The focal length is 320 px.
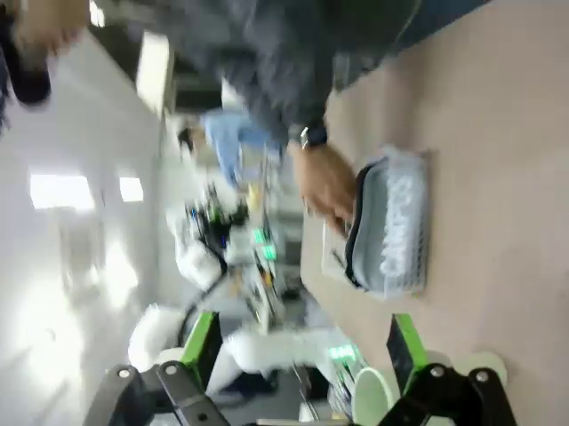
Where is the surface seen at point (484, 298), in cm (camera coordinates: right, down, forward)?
(23.3, 9.0, 31.6)

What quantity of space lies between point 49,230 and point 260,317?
1930 mm

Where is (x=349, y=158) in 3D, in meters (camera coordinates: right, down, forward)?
(0.154, -0.152, 0.747)

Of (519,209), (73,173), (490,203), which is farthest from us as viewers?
(73,173)

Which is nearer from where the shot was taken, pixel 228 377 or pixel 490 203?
pixel 490 203

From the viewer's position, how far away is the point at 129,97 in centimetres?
367.6

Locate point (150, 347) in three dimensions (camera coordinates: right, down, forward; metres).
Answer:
(-0.427, 0.400, 0.905)

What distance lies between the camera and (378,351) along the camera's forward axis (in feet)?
1.840

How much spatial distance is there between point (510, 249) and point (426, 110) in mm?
259

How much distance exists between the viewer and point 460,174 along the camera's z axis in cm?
37.1

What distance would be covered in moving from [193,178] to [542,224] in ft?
18.473

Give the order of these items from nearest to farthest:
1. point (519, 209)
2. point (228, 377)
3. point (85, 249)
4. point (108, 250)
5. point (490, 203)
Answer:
point (519, 209), point (490, 203), point (228, 377), point (85, 249), point (108, 250)

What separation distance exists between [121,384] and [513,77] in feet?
1.361

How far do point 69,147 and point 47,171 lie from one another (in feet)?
1.338

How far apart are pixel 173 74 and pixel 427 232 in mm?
6208

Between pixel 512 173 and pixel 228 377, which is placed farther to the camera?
pixel 228 377

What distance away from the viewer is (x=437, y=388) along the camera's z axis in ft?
0.285

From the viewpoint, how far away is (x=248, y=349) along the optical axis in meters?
0.884

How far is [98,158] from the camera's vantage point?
2993mm

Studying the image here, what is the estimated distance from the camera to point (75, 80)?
2.222m

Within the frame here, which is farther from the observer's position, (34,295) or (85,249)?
(85,249)

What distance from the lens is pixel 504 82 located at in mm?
282

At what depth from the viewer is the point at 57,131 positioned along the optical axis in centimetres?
211.5
